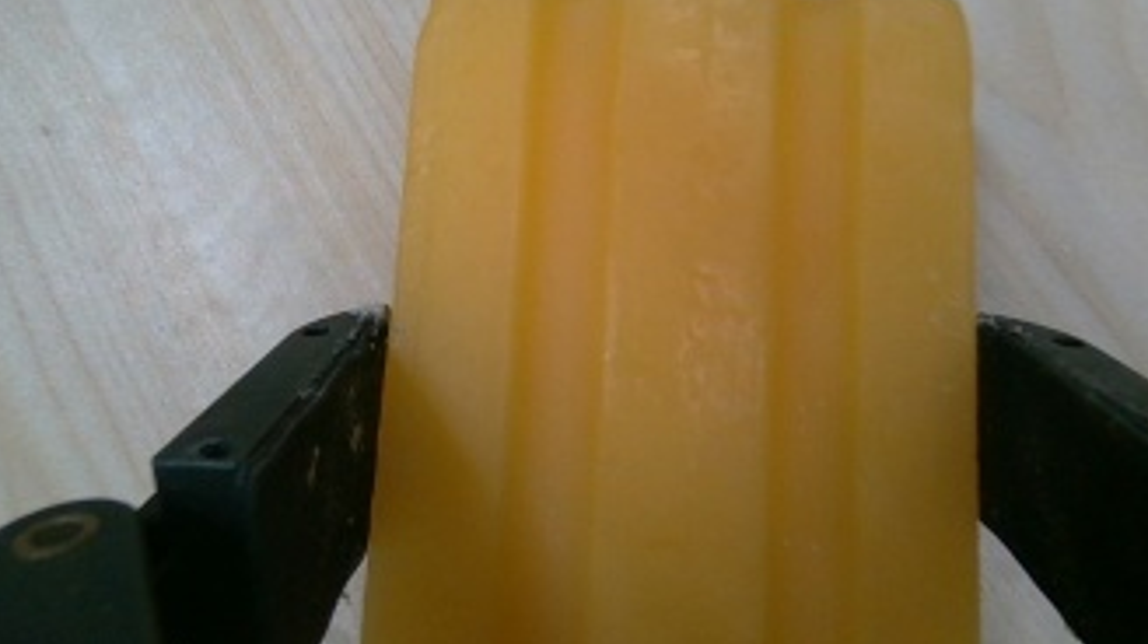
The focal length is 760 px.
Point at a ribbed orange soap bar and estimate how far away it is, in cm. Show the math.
Location: (677, 537)
Edges: (393, 337), (971, 337)
Apparent span = 971 - 393 = 578 px
Real span: about 6.3 cm
Depth = focal length * real span / apparent span = 760 * 6.3 / 578 = 8.3 cm
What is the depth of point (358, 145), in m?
0.125
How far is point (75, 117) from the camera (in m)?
0.125
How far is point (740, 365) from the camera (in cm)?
8.0
